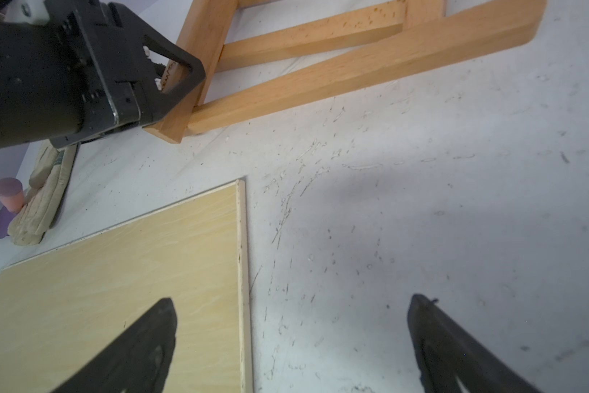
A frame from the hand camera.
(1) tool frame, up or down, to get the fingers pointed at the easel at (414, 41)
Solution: Up.
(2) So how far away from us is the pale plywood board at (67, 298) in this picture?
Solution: About 26.5 cm.
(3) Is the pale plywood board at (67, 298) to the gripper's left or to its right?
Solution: Left.
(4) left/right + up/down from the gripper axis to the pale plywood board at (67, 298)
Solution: Left: 24.3 cm / down: 14.7 cm.
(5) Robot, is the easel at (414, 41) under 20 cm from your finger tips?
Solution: Yep.
